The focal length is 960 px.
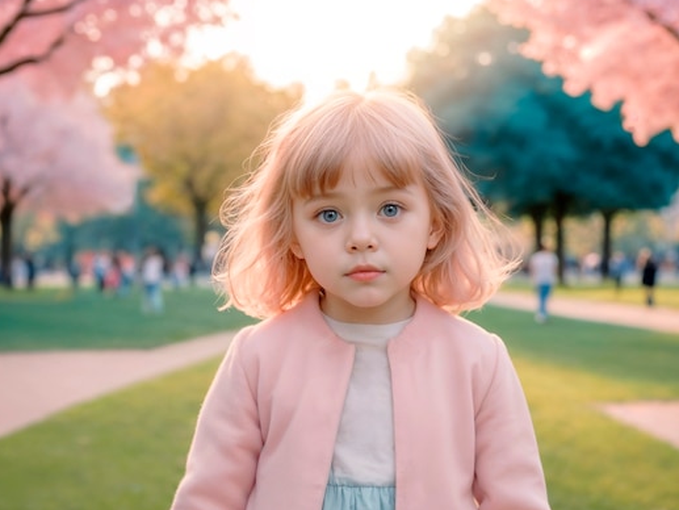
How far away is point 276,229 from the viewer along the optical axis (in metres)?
2.29

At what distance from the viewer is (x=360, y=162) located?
2.06 m

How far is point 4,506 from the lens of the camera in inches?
198

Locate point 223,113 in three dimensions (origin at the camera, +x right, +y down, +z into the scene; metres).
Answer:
(-5.86, -7.15, 48.76)

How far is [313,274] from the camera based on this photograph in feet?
6.91

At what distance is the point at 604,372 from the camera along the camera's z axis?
33.9 ft

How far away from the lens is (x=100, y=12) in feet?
61.0

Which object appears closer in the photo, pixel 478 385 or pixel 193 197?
pixel 478 385

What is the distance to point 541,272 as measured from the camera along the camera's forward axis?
1795 cm

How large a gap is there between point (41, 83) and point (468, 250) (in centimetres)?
2151

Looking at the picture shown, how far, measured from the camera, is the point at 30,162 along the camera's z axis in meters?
35.3

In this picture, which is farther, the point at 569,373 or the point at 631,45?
the point at 631,45

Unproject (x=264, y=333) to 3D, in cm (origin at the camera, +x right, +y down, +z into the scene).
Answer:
(-17, 18, 217)

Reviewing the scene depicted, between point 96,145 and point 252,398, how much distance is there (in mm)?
39546

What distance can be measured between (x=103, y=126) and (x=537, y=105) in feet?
61.1

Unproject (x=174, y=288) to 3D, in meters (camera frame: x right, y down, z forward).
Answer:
(-6.60, 1.34, 38.31)

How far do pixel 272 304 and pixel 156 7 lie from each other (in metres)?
17.4

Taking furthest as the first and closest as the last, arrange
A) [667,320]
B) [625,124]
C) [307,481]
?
[625,124], [667,320], [307,481]

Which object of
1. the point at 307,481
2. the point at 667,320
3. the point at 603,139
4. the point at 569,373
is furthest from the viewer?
the point at 603,139

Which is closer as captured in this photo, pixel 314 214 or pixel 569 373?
pixel 314 214

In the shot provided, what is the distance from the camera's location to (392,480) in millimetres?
2035

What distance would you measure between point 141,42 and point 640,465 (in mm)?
15466

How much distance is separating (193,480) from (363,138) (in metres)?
0.82
